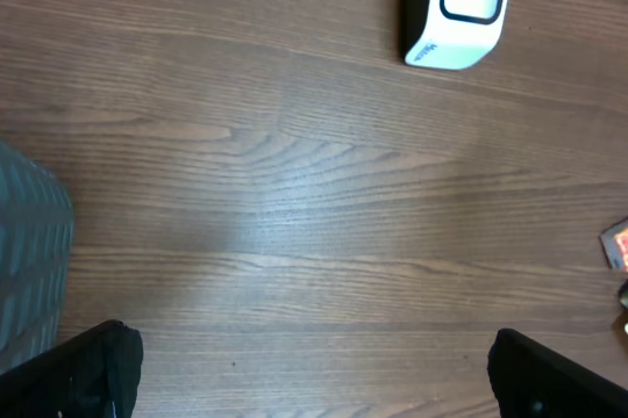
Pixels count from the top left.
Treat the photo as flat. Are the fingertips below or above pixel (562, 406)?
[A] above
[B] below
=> A
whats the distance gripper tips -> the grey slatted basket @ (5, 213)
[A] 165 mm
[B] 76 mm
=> A
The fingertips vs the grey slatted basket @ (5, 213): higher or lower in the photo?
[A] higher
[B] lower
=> B
